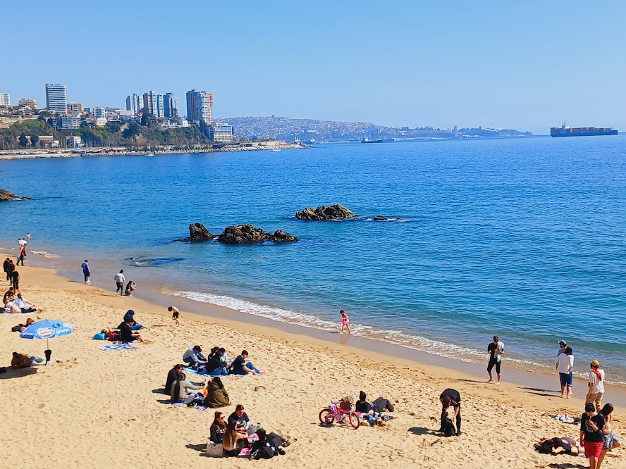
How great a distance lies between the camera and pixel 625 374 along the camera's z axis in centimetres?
1832

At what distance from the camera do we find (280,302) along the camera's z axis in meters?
28.2

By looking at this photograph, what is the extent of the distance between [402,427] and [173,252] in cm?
2996

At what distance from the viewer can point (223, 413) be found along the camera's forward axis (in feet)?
46.5

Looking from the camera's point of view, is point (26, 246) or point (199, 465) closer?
point (199, 465)

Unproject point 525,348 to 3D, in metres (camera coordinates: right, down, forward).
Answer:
(6.84, 3.66, 20.85)

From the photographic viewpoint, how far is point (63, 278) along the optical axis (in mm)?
33198

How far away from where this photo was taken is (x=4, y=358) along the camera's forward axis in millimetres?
17824

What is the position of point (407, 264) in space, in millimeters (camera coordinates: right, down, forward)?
(5123, 1613, 35071)

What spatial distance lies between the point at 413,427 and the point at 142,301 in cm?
1731

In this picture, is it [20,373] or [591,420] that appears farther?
[20,373]

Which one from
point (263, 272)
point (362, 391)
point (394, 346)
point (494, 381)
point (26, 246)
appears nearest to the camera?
point (362, 391)

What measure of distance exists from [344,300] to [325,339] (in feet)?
18.5

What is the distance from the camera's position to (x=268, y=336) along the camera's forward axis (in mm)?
22411

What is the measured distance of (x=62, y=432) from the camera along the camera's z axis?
42.4 feet

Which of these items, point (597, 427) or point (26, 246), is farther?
point (26, 246)

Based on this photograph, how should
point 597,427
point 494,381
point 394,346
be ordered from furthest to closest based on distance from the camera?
point 394,346 > point 494,381 > point 597,427

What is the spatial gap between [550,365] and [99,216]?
167 ft

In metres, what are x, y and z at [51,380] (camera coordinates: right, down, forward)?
(-6.19, 3.47, 16.07)

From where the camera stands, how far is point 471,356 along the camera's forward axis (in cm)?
2016

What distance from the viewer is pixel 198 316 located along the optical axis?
25529 millimetres

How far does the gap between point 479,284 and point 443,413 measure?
17.2 m

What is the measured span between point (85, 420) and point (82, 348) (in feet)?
19.1
